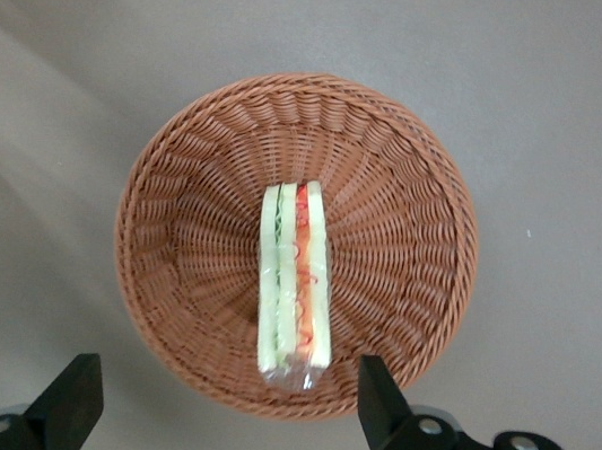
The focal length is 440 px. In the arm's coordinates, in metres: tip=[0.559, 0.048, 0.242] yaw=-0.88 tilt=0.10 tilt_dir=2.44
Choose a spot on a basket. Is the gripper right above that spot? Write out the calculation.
Basket: pixel (183, 238)
Where the gripper would land: (270, 247)
Gap right in the image ≈ -0.087 m
Gap up in the image ≈ -0.008 m (measured parallel to the ground, though from here the point appears above the landing spot)
Image right, in the arm's axes = (cos(yaw), sin(yaw)) = (cos(-0.88), sin(-0.88)) = (0.637, -0.771)
Image up, in the arm's axes = (-sin(yaw), cos(yaw)) = (0.771, 0.637)
Move = gap right × image right + gap up × image up = -0.087 × (0.637, -0.771) + (-0.008) × (0.771, 0.637) = (-0.062, 0.062) m
Goal = tip + move = (0.559, 0.048) + (-0.062, 0.062) = (0.497, 0.110) m
Distance to move = √((-0.062)² + 0.062²) = 0.088 m
Lined up (within 0.02 m)? 0.088 ≥ 0.02, so no
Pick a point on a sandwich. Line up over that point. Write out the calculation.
Sandwich: pixel (295, 283)
Where the gripper would land: (270, 247)
Gap right in the image ≈ 0.019 m
Gap up in the image ≈ -0.022 m
Image right, in the arm's axes = (cos(yaw), sin(yaw)) = (cos(-0.88), sin(-0.88)) = (0.637, -0.771)
Image up, in the arm's axes = (-sin(yaw), cos(yaw)) = (0.771, 0.637)
Move = gap right × image right + gap up × image up = 0.019 × (0.637, -0.771) + (-0.022) × (0.771, 0.637) = (-0.005, -0.029) m
Goal = tip + move = (0.559, 0.048) + (-0.005, -0.029) = (0.554, 0.019) m
Distance to move = √((-0.005)² + (-0.029)²) = 0.029 m
Lined up before moving (within 0.02 m)? 0.029 ≥ 0.02, so no
